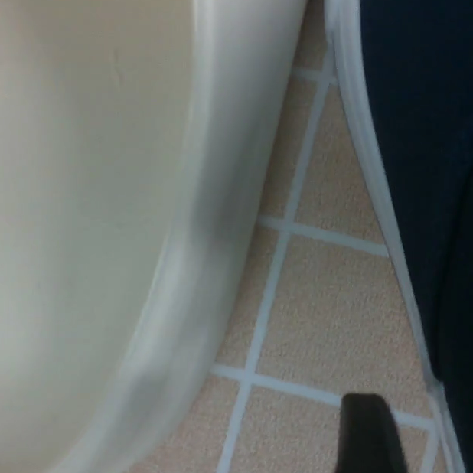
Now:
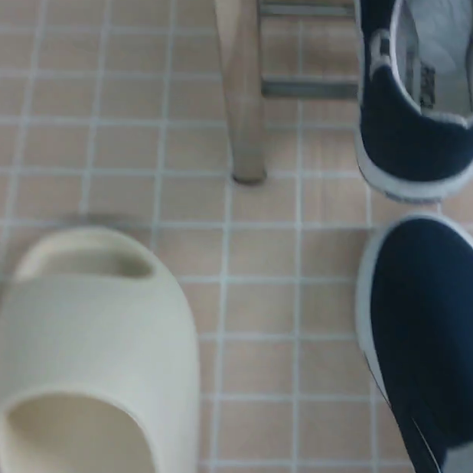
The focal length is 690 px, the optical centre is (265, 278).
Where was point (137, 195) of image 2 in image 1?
out of view
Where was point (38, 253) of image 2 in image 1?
out of view
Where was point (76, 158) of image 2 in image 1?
out of view
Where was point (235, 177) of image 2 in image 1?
out of view
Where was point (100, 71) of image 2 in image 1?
out of view
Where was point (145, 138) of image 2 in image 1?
out of view
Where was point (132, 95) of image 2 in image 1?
out of view
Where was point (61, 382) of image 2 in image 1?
out of view
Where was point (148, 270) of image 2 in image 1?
out of view
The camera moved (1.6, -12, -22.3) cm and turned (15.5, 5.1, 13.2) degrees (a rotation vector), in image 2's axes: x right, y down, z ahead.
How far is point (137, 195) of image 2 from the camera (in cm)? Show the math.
Same point in image 1: out of view, so can't triangulate
Depth by eye ~ 46.4 cm
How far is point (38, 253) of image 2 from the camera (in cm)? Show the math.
Same point in image 1: out of view, so can't triangulate
Depth by eye ~ 42.4 cm
